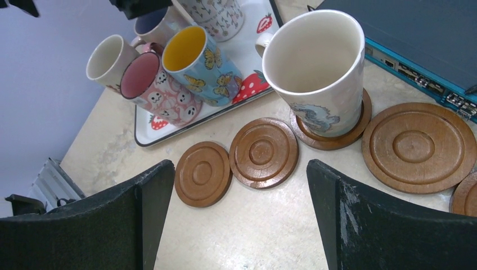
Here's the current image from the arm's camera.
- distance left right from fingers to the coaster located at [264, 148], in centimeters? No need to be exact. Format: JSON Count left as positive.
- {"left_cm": -3}
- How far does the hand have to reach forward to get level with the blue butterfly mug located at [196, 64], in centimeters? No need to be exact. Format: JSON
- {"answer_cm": 21}
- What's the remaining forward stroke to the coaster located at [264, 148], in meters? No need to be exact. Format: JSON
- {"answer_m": 0.14}
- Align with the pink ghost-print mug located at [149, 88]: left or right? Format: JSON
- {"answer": "left"}
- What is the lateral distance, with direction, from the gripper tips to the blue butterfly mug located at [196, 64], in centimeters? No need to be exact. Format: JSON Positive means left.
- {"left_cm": 6}
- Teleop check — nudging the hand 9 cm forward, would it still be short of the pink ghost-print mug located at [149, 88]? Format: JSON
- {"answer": true}
